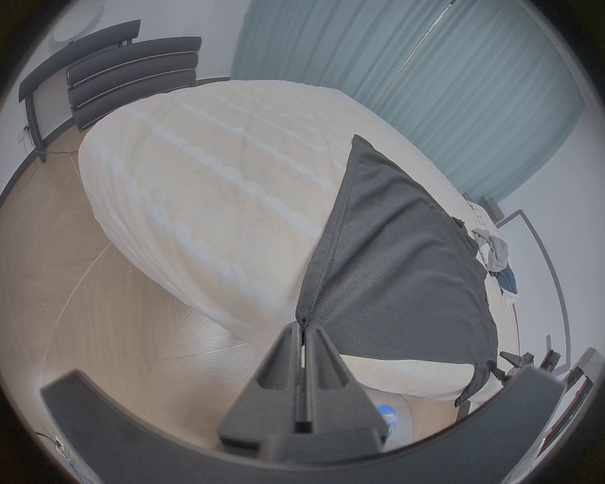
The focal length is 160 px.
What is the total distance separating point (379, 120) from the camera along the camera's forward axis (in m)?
0.800

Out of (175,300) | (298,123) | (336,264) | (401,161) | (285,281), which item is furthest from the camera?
(401,161)

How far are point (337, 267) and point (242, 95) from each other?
38.6 cm

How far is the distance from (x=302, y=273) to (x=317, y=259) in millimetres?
18

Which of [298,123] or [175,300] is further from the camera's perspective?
[175,300]

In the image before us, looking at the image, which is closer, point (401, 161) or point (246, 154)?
point (246, 154)

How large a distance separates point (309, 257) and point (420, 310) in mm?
157

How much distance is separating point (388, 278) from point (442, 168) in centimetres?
179.8

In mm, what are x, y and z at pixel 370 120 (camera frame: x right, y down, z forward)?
(321, -566, 624)

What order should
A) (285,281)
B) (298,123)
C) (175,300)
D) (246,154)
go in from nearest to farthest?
(285,281)
(246,154)
(298,123)
(175,300)

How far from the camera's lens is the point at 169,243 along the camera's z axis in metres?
0.117

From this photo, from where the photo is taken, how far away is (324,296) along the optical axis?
133mm

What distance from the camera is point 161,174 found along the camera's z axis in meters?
0.119

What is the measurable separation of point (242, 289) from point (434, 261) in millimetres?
275

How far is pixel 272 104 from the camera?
283mm

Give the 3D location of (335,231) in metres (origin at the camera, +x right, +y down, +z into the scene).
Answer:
(0.034, -0.010, 0.163)

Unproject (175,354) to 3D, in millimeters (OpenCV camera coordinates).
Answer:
(-350, 312, 322)

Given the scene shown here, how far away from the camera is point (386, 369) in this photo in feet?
0.435

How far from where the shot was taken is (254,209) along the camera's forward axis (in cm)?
14.4

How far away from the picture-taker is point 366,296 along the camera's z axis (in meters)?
0.148

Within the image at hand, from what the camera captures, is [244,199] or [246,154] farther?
[246,154]

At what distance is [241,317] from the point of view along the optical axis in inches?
5.75

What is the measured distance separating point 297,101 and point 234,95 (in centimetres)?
18.8
